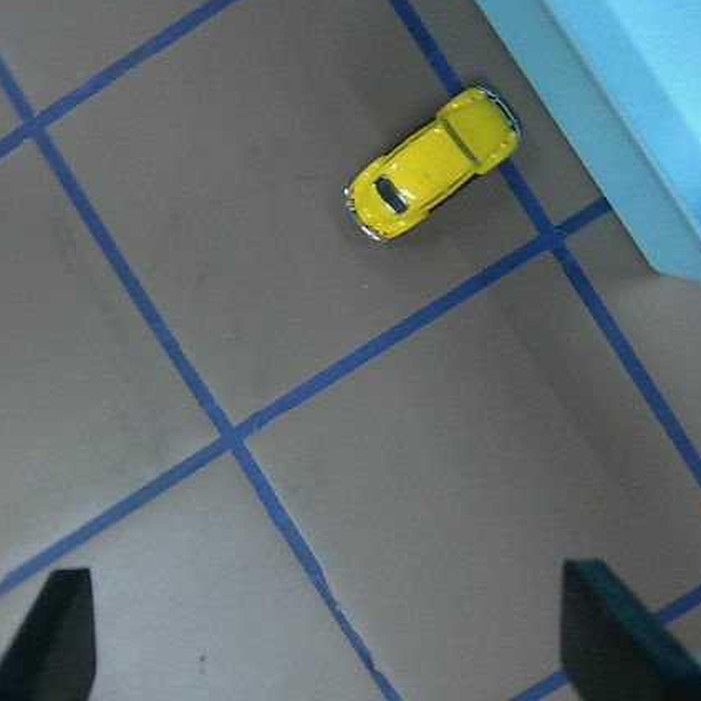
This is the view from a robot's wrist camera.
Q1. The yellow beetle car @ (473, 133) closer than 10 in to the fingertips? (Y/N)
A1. N

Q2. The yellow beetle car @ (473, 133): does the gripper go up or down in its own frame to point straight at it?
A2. up

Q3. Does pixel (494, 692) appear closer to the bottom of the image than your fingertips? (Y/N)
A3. Y

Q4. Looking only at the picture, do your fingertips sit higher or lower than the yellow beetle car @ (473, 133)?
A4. lower

